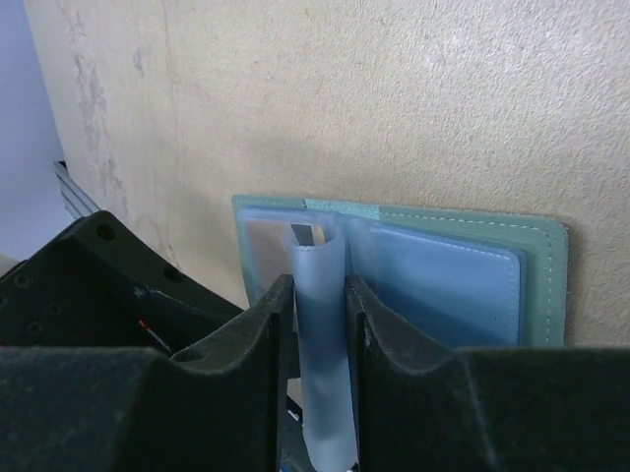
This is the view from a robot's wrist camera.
farther from camera: the tabletop @ (394, 98) or the card holder @ (539, 258)?
The tabletop is further away.

Please tell me the depth of the pale-blue pocket panel @ (317, 254) as seen from the camera. No need to be exact.
5in or so.

Tell me the distance between the pale-blue pocket panel @ (317, 254) and the tabletop @ (394, 98). No need to be exact.
That's roughly 2in.

Depth difference? pixel (293, 438) vs. pixel (504, 52). No need to be exact.
About 6in further away.

How much distance separates the camera from pixel (589, 241)? No need to be exact.
Around 4in.

Which sits in front relative to the camera, pixel (250, 158) or pixel (563, 180)?
Pixel (563, 180) is closest.

dist the card holder @ (539, 258) to pixel (341, 16)? No need to be exact.
Roughly 4in in a straight line.

Estimate depth: pixel (341, 16). No need to be exact.
Pixel (341, 16) sits about 5in away.

